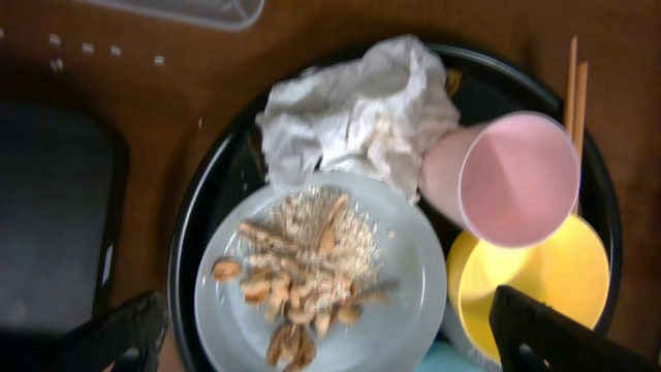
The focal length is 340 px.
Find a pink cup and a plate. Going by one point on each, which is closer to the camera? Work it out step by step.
Pink cup: pixel (501, 171), depth ≈ 24.3 cm
Plate: pixel (382, 345), depth ≈ 27.6 cm
Compare the depths: 24.3 < 27.6
Answer: pink cup
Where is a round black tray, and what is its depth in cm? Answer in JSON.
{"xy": [499, 91], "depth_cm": 26.7}
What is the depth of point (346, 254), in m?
0.25
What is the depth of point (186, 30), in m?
0.23
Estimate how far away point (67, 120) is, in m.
0.23
